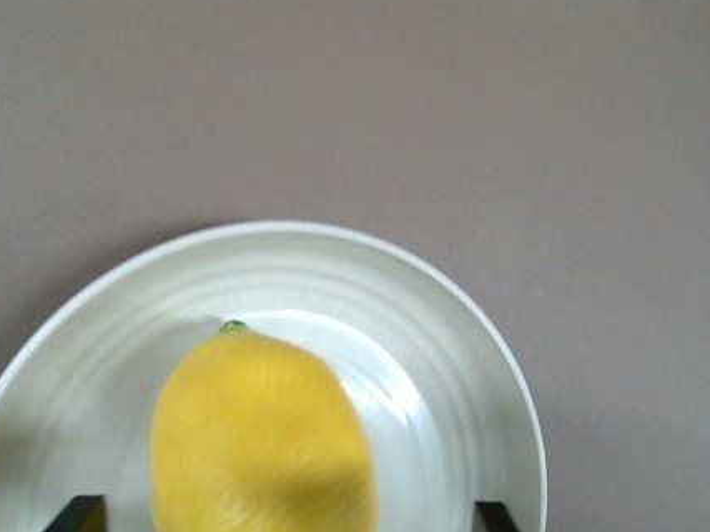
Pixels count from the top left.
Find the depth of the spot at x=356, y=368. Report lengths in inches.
9 inches

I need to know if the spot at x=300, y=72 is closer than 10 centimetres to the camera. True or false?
false

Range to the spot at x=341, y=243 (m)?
0.21 metres

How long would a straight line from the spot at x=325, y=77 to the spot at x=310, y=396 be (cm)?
12 centimetres

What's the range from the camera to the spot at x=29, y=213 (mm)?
198 millimetres

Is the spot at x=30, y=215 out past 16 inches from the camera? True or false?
false

